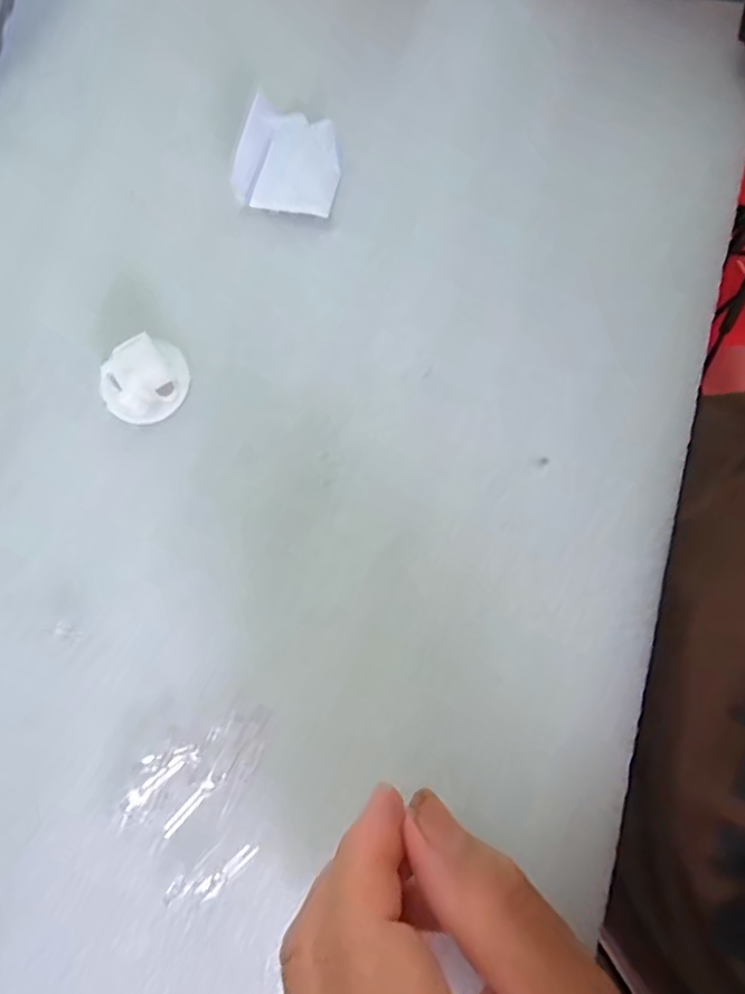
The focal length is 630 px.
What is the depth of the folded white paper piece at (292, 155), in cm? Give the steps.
Endpoints: (298, 112), (270, 212)
Physical size ≈ 4.1 cm
Apparent size = sqrt((298 - 270)^2 + (212 - 112)^2) = 104 px
Distance from the camera = focal length * physical size / apparent size = 630 * 4.1 / 104 = 24.8 cm
